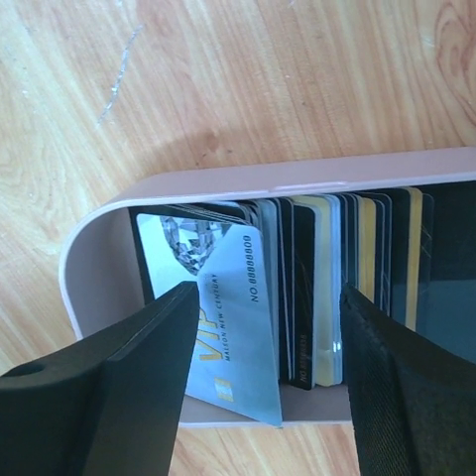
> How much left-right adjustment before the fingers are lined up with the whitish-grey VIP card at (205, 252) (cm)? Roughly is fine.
2 centimeters left
